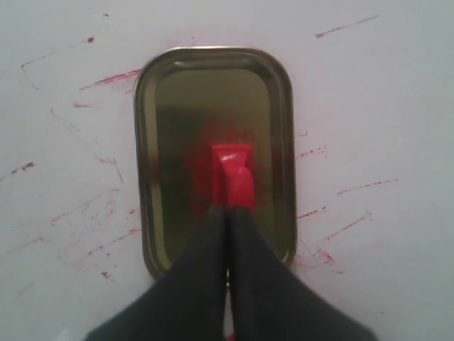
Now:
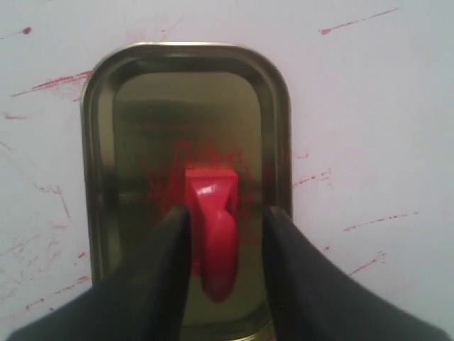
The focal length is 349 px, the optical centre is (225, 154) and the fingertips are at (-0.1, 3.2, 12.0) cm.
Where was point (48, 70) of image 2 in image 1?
[107, 69]
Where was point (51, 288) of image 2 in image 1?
[108, 237]
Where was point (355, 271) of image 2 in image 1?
[347, 226]
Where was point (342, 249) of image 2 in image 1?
[336, 209]
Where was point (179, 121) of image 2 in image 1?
[206, 108]
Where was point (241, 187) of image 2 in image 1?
[255, 159]
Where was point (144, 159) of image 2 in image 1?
[180, 137]
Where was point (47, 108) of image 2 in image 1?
[106, 98]
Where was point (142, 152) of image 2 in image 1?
[179, 131]
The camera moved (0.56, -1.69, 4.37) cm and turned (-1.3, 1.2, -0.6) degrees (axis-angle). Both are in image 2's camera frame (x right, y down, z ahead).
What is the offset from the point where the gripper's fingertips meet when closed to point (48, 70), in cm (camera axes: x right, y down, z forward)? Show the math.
Same point in image 1: (107, 69)
Lens distortion: small
Without the rotation = (107, 69) rotated by (1.3, -1.2, 0.6) degrees = (99, 59)
Disparity in x = 99 - 48 = 51 px
Pixels from centre = 99 - 225 = -126 px
Depth = (focal length * move right - pixels from centre * move ahead) / disparity = (349 * 0.56 - (-126) * 4.37) / 51 = (195.44 - (-550.62)) / 51 = 746.06 / 51 = 14.6 cm
Right of the camera = (x - centre x) * depth / focal length = (48 - 225) * 14.6 / 349 = -7.4 cm
Down from the camera = (y - centre y) * depth / focal length = (70 - 154) * 14.6 / 349 = -3.5 cm
Offset = (right, down, depth) - fingertips = (-7.4, -3.5, 14.6) - (-0.1, 3.2, 12.0) = (-7.3, -6.7, 2.6) cm
Between the fingers? no
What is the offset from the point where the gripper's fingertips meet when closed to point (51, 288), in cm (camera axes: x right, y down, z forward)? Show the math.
Same point in image 1: (108, 237)
Lens distortion: small
Without the rotation = (108, 237) rotated by (1.3, -1.2, 0.6) degrees = (100, 228)
Disparity in y = 228 - 288 = -60 px
Pixels from centre = 228 - 154 = 74 px
Depth = (focal length * move down - pixels from centre * move ahead) / disparity = (349 * (-1.69) - 74 * 4.37) / (-60) = (-589.81 - 323.38) / (-60) = -913.19 / (-60) = 15.2 cm
Right of the camera: about -7.5 cm
Down from the camera: about 5.7 cm
Offset = (right, down, depth) - fingertips = (-7.5, 5.7, 15.2) - (-0.1, 3.2, 12.0) = (-7.4, 2.5, 3.2) cm
Between the fingers? no
